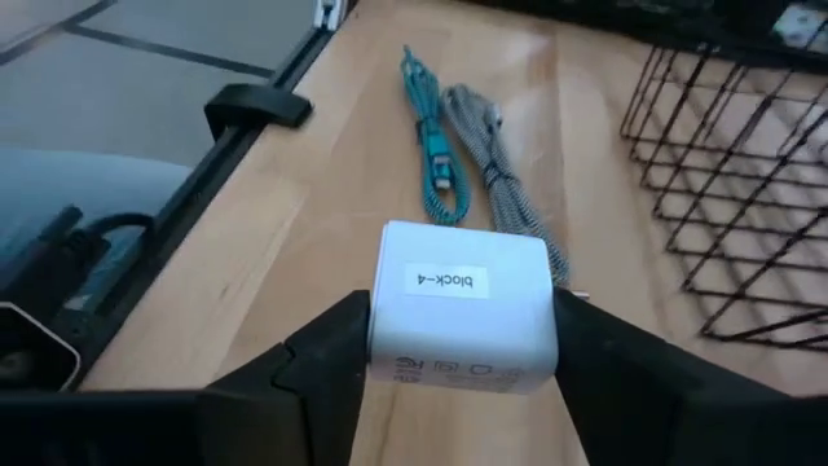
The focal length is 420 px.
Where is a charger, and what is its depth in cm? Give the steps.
Location: (461, 330)
Opposite edges: (372, 298), (553, 318)
Size in the image = √((553 − 372)² + (318 − 298)²) = 182 px
Physical size ≈ 4.2 cm
Depth = focal length × physical size ÷ size in the image = 420 × 4.2 ÷ 182 = 9.7 cm
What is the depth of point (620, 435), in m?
0.073
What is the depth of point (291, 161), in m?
0.239
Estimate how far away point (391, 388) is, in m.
0.163
